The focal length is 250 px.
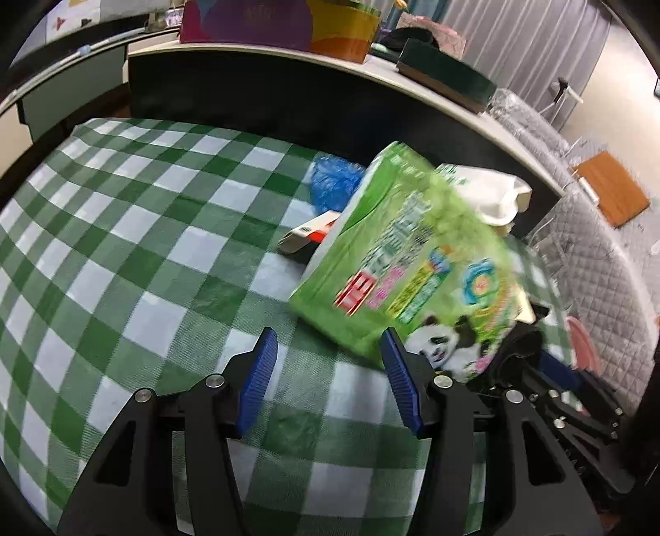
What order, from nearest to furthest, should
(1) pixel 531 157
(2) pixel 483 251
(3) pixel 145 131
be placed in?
(2) pixel 483 251
(3) pixel 145 131
(1) pixel 531 157

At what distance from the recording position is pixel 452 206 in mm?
110

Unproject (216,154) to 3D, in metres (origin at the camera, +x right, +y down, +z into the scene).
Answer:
(-0.108, -0.108, 0.206)

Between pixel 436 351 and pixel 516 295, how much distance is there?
6.0 centimetres

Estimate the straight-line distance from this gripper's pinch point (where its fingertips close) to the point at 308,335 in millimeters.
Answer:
14

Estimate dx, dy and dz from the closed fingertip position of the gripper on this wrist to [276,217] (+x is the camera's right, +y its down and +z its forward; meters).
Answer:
(-0.039, -0.073, 0.052)

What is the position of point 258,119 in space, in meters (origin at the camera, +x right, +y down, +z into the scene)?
(-0.076, -0.158, 0.229)

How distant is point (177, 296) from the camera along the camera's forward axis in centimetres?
12.7

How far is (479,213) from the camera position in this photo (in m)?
0.157

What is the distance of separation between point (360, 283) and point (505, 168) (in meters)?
0.232

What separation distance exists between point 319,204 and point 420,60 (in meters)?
0.239

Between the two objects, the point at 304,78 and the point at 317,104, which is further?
the point at 317,104

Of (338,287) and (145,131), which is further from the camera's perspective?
(145,131)

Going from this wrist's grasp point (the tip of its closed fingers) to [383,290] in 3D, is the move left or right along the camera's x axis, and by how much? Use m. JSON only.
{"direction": "right", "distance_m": 0.026}

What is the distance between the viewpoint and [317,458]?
0.100m

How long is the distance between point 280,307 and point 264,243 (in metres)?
0.048

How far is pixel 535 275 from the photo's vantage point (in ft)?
0.822

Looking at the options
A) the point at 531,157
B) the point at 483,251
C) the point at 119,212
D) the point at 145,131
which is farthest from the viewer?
the point at 531,157

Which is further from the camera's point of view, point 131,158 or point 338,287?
point 131,158

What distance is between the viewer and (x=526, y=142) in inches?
33.14

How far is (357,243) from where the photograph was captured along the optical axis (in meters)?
0.118

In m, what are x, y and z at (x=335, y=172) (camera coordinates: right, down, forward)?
(0.004, -0.074, 0.187)

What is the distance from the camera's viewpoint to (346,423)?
11.4 centimetres

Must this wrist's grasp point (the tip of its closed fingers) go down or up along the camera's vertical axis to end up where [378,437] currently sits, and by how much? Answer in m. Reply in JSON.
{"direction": "down", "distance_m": 0.056}

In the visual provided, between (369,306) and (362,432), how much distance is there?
6.9 cm

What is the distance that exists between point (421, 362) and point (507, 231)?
0.146m

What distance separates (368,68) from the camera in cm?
20.8
